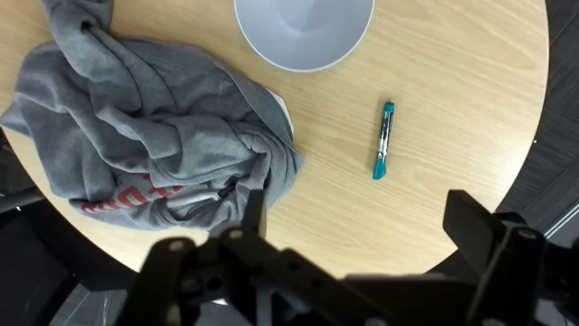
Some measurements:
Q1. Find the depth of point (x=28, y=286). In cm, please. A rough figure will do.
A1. Approx. 106 cm.

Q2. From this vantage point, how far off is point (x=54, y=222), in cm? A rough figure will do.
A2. Approx. 112 cm.

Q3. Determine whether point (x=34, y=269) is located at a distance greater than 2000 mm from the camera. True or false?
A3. False.

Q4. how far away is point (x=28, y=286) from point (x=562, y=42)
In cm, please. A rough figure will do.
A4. Approx. 197 cm.

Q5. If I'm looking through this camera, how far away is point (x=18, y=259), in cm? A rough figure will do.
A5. Approx. 106 cm.

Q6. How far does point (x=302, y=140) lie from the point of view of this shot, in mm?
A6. Approx. 556 mm.

